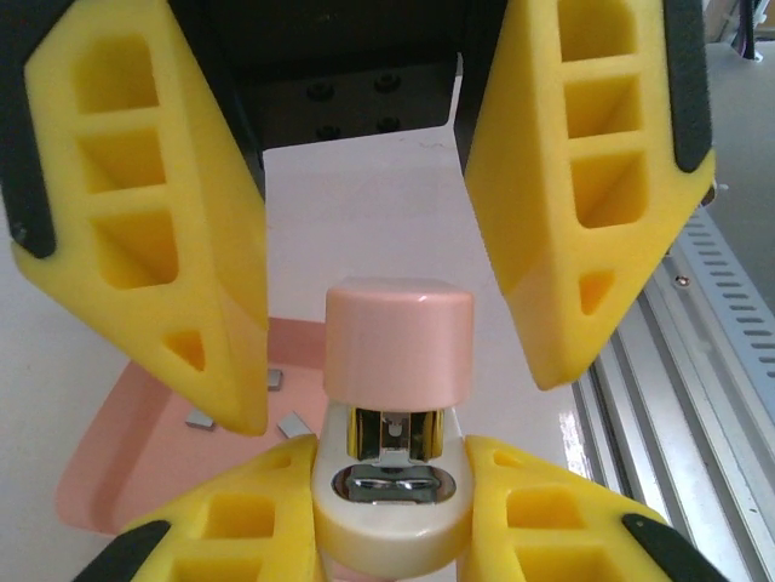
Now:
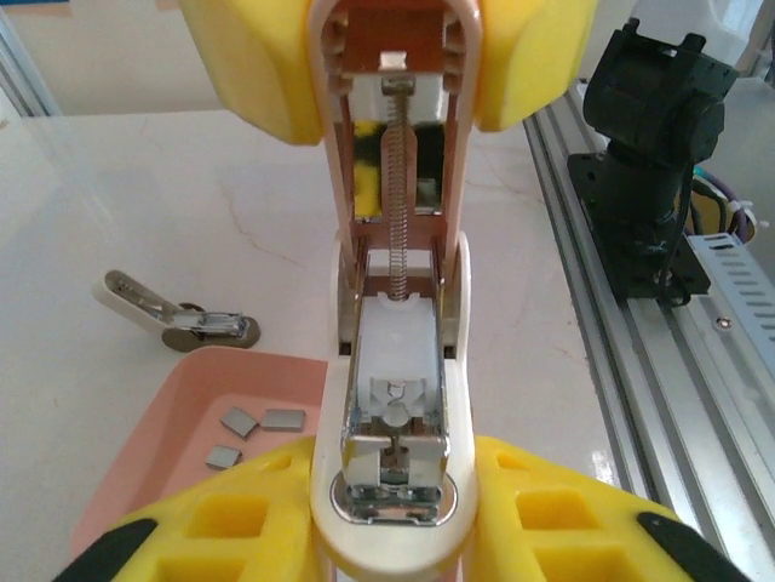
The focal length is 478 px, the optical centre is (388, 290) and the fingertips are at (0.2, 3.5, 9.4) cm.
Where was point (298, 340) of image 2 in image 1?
[279, 302]
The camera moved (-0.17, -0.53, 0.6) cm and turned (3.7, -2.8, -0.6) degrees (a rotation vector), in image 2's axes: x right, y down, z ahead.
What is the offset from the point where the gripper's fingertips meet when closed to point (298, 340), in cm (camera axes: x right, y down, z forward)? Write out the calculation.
In image 1: (279, 302)
Lens distortion: small
Without the rotation = (279, 302) rotated by (-3.7, 2.8, 0.6) degrees = (303, 332)
Parallax in y = 332 - 340 = -8 px, too small to triangulate
Depth by eye ≈ 35.1 cm
Right of the camera = (x - centre x) · depth / focal length = (298 - 388) · 35.1 / 478 = -6.6 cm
Down from the camera = (y - centre y) · depth / focal length = (340 - 290) · 35.1 / 478 = 3.7 cm
From the fingertips = (right, down, depth) - fingertips = (-6.6, 3.7, 35.1) - (0.2, 3.5, 9.4) = (-6.8, 0.2, 25.7) cm
Would closing now pinch that exact spot? no
